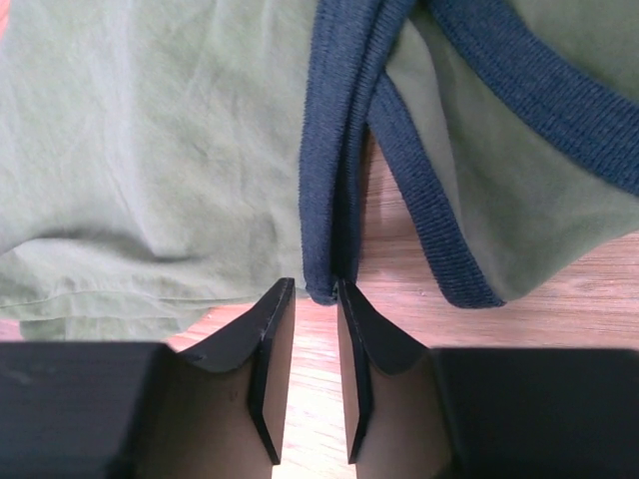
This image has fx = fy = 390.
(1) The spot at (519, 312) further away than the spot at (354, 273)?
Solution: Nope.
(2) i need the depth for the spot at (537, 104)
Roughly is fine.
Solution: 10 cm.
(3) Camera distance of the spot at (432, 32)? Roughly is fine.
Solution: 11 cm.
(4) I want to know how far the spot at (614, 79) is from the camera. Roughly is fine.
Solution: 10 cm.
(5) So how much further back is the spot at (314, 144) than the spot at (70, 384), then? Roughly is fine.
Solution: 10 cm.
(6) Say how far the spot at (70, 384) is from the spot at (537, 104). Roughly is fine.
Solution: 11 cm.
